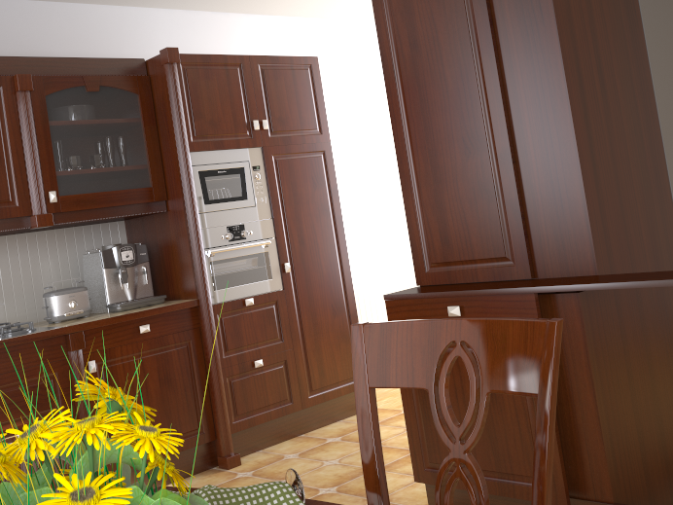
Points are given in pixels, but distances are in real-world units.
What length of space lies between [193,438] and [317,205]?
4.68 feet

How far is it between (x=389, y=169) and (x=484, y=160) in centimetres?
314

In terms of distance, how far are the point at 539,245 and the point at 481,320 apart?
5.86 ft

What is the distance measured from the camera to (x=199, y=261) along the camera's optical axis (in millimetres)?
4120

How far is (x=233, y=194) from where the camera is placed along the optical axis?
4.39 metres

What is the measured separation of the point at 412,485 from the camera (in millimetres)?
3514

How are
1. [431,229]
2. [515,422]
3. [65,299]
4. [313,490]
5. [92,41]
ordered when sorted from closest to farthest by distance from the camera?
[515,422]
[431,229]
[313,490]
[65,299]
[92,41]

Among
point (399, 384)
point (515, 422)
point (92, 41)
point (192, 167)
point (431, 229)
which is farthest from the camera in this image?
point (92, 41)

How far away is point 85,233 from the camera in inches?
174

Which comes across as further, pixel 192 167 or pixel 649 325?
pixel 192 167

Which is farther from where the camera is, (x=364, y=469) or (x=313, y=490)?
(x=313, y=490)

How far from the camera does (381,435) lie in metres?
4.34

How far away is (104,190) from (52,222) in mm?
333

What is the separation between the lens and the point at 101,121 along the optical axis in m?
4.02

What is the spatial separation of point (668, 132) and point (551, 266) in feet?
2.46

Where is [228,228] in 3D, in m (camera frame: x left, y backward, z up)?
(0.55, -4.34, 0.12)

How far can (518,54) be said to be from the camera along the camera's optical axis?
109 inches

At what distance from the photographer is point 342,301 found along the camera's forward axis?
4.84 metres

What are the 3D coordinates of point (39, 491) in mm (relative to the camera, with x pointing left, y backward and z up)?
(235, -689, -189)

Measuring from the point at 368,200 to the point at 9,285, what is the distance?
2.54 m

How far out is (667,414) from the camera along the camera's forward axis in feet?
9.51

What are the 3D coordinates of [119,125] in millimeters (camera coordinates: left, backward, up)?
(1049, -4085, 614)

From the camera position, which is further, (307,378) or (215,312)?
(307,378)
